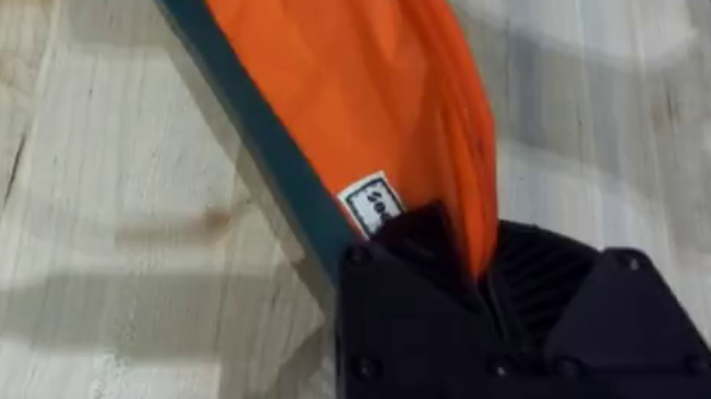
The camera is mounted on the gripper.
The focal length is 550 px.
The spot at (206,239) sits 0.237 m from the camera.
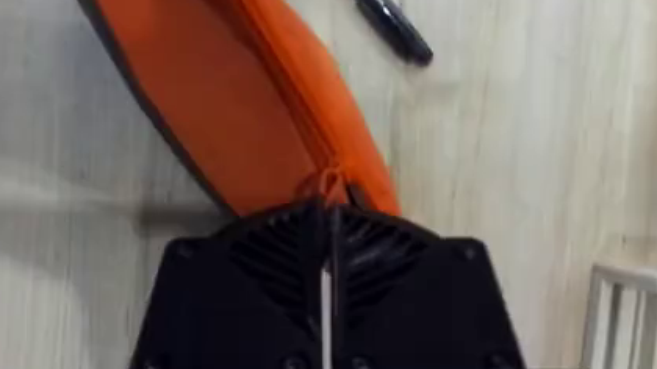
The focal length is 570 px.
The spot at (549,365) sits 0.395 m from the camera.
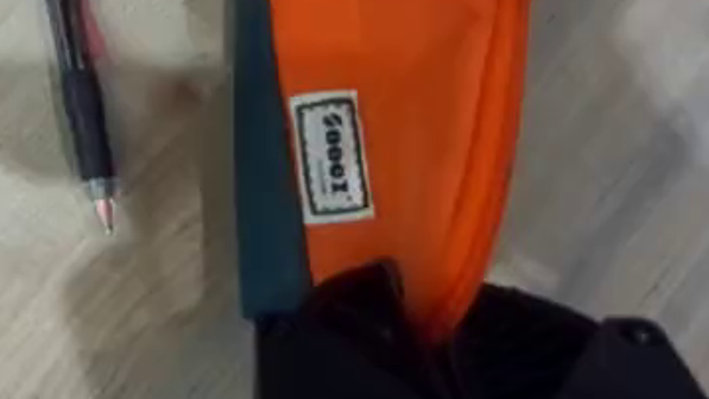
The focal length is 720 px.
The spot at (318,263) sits 0.192 m from the camera.
